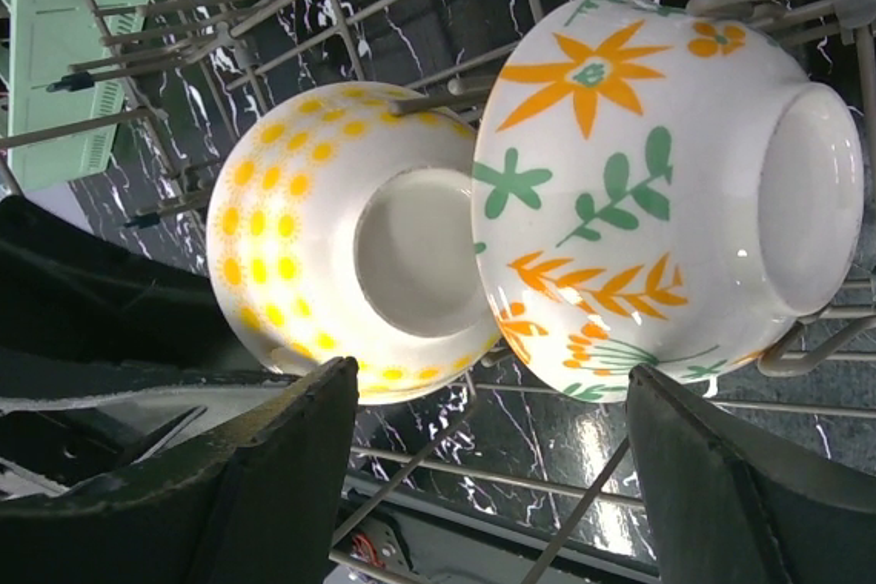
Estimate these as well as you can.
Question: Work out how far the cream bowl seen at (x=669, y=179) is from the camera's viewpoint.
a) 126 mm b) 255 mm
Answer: a) 126 mm

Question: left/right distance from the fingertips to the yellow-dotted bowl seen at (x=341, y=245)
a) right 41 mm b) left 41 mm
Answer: b) left 41 mm

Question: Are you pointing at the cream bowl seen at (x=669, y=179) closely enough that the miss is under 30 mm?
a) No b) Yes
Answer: a) No

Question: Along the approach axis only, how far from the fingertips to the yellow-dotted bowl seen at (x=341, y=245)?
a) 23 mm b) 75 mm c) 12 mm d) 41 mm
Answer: d) 41 mm

